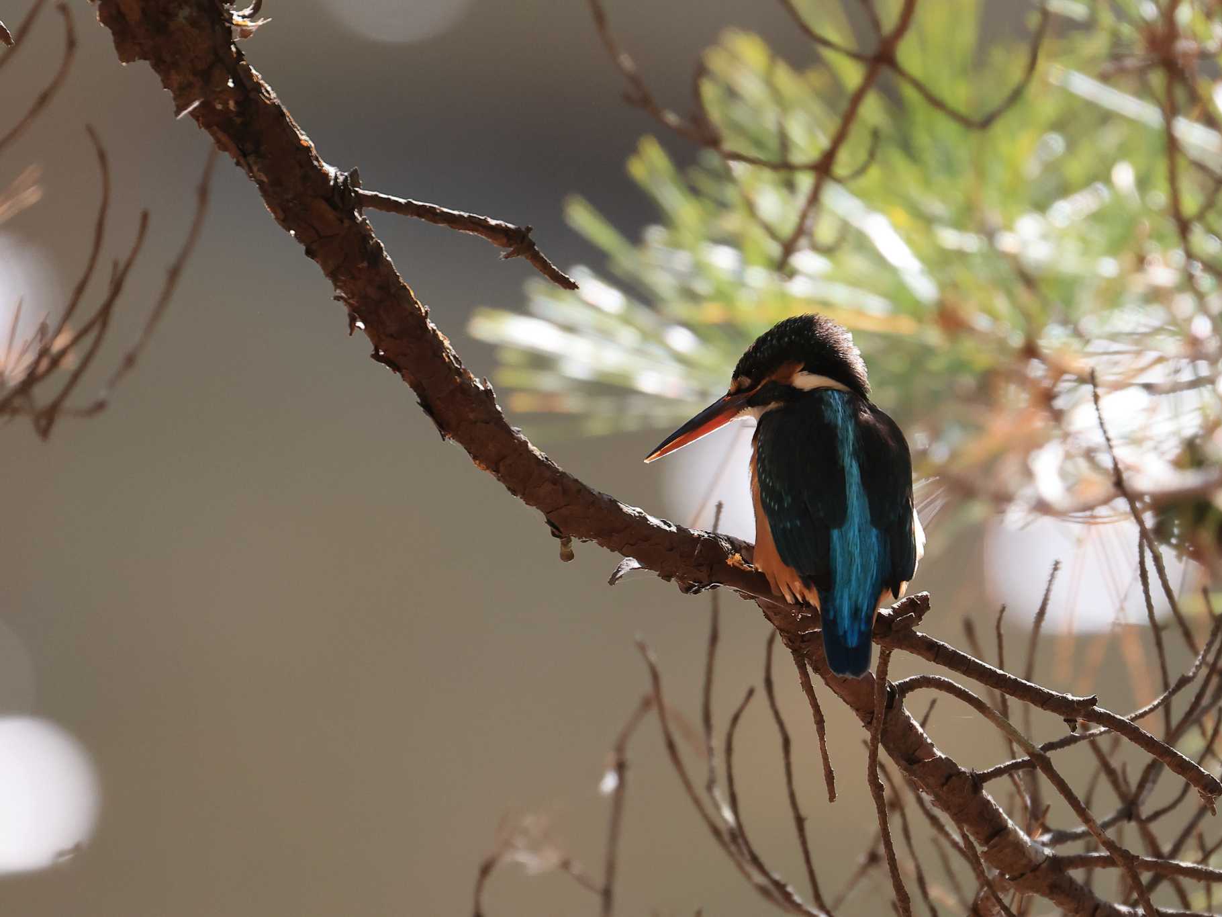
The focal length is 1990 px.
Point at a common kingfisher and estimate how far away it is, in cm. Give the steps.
Position in the image: (821, 480)
Opposite edges: (780, 323), (868, 670)
Size in pixels = sqrt((868 - 780)^2 + (670 - 323)^2) = 358 px
True size ≈ 13.6 cm
Distance from the camera = focal length * true size / size in pixels = 1990 * 13.6 / 358 = 75.6 cm
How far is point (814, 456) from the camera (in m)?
0.76
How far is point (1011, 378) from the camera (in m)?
0.89
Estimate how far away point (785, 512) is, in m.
0.74
